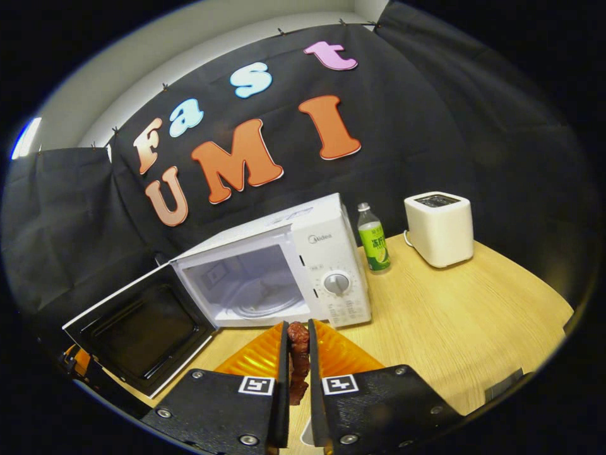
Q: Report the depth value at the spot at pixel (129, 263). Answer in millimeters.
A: 797mm
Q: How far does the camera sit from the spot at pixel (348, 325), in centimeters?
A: 34.4cm
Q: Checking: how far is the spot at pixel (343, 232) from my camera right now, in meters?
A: 0.293m
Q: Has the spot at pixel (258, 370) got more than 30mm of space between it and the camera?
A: yes
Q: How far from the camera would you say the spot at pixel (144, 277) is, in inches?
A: 13.3in
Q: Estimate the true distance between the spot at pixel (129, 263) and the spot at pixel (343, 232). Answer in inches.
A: 46.3in
